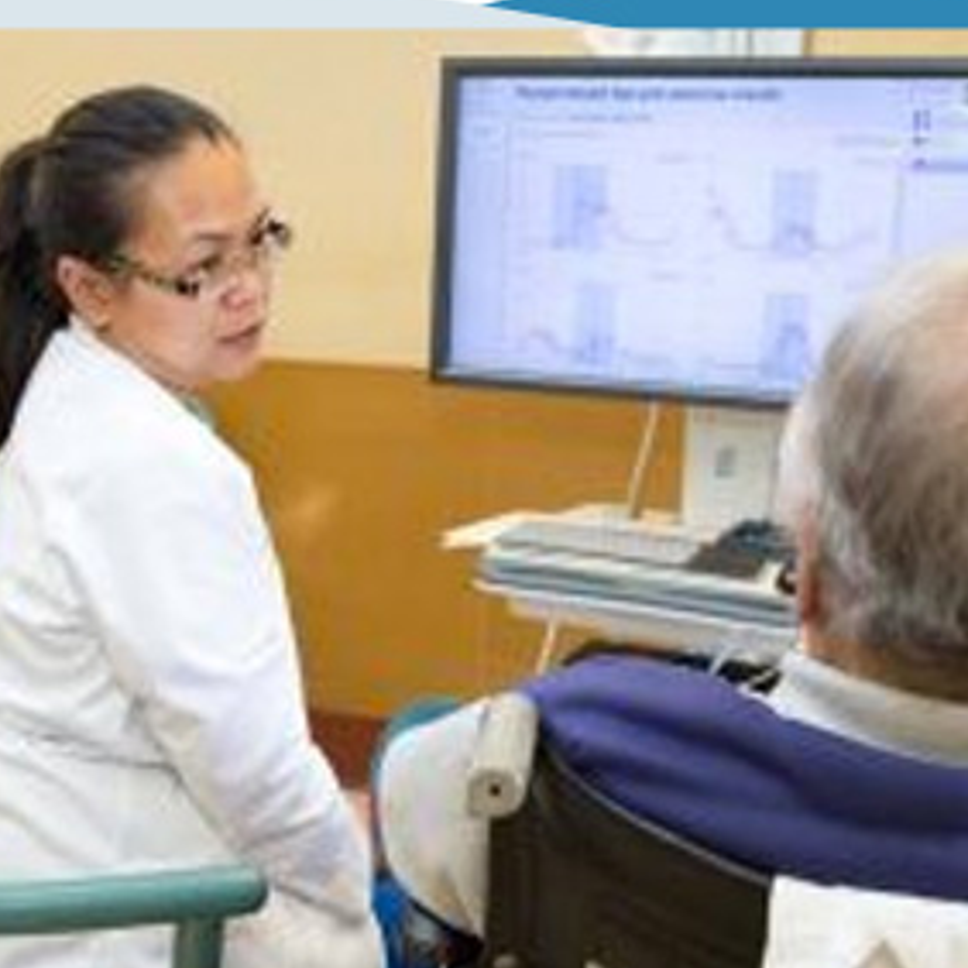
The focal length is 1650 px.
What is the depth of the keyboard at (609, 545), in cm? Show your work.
Edge pixels: (499, 533), (696, 553)
Actual span ≈ 19.3 cm
Span in the image = sqrt((696 - 499)^2 + (553 - 533)^2) = 198 px
Distance = focal length * actual span / span in the image = 1650 * 19.3 / 198 = 160.8 cm
